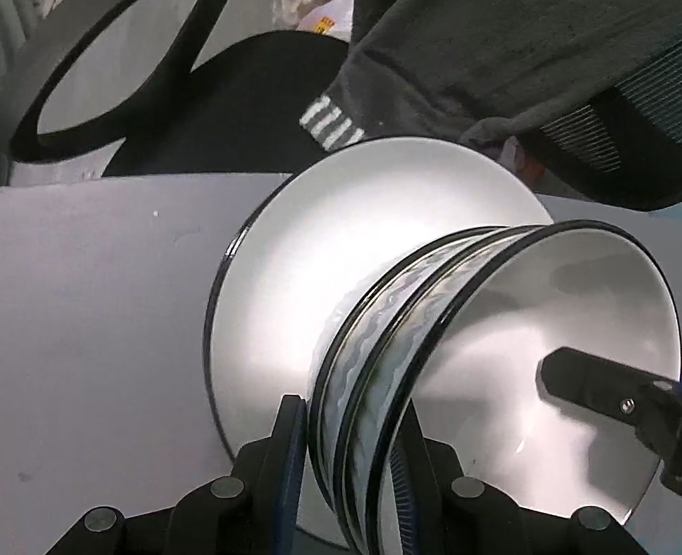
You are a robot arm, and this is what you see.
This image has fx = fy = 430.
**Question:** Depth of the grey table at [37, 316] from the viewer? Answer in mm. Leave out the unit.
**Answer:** 148

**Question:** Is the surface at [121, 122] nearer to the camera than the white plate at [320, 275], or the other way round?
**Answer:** white plate at [320, 275]

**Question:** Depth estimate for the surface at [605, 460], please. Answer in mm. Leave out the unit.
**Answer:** 118

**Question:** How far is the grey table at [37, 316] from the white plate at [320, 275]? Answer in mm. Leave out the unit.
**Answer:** 125

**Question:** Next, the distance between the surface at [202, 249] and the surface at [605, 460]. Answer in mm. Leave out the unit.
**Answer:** 178

